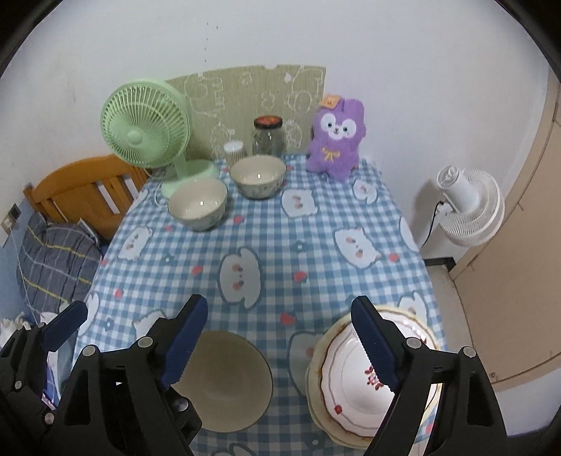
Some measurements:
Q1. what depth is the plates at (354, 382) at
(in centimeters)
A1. It's roughly 22.8cm from the lens.

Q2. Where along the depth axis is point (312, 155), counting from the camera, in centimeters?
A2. Maybe 52.2cm.

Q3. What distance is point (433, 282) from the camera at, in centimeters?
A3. Somewhere near 110.0cm.

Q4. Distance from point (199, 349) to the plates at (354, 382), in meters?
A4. It comes to 0.202m.

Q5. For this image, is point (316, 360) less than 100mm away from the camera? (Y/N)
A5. N

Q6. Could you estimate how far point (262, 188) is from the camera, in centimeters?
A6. It's 42.7cm away.

